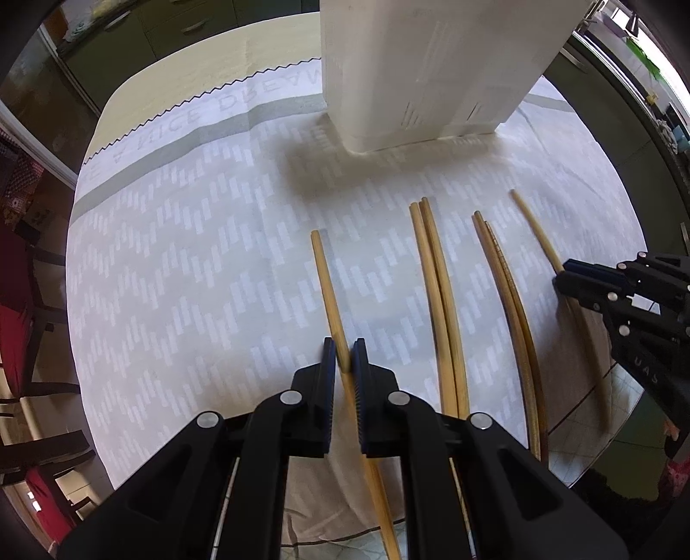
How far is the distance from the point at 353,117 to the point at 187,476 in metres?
0.161

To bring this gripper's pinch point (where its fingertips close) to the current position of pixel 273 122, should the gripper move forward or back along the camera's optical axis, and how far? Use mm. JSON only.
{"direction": "forward", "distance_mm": 26}

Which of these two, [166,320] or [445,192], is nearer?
[166,320]

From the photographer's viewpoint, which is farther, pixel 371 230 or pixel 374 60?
pixel 371 230

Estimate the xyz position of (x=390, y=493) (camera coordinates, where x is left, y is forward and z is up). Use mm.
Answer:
(-27, 113, -118)

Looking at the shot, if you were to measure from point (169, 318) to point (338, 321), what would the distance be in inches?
3.81

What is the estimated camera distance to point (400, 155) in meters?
0.154

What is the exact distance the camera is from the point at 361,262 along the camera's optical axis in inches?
5.46

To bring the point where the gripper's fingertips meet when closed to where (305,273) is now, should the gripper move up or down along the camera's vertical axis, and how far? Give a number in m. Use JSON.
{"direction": "up", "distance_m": 0.040}

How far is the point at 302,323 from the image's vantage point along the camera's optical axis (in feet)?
0.430

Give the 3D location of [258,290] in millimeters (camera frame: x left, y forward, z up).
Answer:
(44, 133, -4)

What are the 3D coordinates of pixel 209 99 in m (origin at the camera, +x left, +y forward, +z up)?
(0.112, 0.163, 0.154)

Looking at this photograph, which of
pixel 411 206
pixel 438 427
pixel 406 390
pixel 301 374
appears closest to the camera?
pixel 438 427

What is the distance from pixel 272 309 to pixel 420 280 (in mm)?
79

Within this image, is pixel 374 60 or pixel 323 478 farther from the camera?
pixel 323 478

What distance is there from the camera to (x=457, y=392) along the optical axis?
0.126 meters

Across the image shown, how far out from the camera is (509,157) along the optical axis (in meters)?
0.161

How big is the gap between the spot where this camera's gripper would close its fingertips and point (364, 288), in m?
0.034

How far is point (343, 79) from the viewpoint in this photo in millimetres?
102

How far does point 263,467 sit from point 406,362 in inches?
3.72

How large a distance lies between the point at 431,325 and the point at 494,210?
0.293 feet

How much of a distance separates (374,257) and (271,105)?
139 mm

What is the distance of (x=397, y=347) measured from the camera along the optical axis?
130 millimetres

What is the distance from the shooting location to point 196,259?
13.5cm

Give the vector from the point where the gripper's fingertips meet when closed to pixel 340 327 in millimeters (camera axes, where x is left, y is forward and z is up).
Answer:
(1, 0, 13)

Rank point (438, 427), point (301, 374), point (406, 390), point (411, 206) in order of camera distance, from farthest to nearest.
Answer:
point (411, 206)
point (406, 390)
point (301, 374)
point (438, 427)

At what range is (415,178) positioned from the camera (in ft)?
0.495
